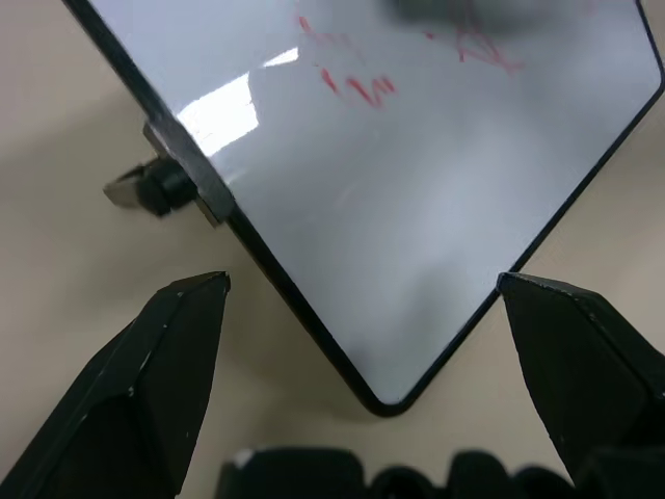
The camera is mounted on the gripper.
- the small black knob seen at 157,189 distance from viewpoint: 0.08m
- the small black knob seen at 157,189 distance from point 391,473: 0.07m
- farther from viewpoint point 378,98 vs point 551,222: Point 551,222
